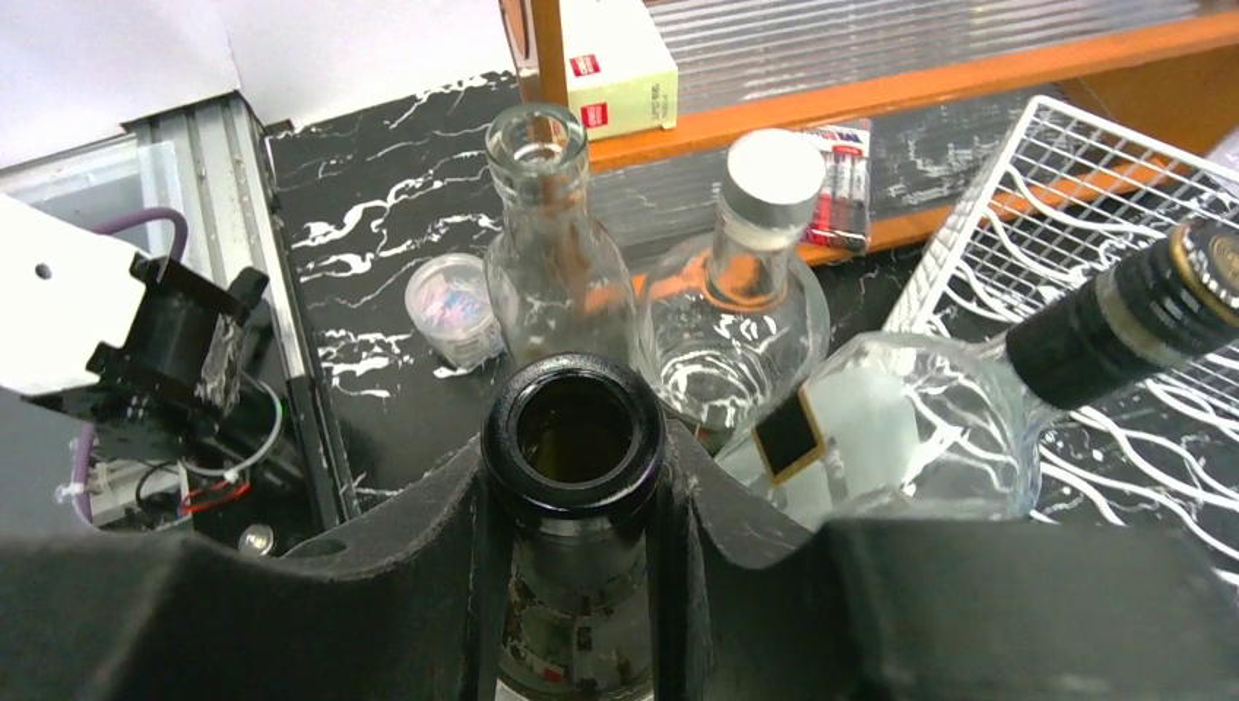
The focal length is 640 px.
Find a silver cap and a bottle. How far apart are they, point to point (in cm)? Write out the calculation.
Silver cap: pixel (776, 168), depth ~ 20.8 cm
Bottle: pixel (734, 317), depth ~ 26.0 cm
Gap across the image ~ 4.6 cm
Depth gap = 26.0 - 20.8 = 5.2 cm
Total distance = sqrt(gap across the image**2 + depth gap**2) = sqrt(4.6**2 + 5.2**2) = 6.9 cm
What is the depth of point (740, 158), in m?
0.211
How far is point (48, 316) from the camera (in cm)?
24.8
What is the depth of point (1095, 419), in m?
0.416
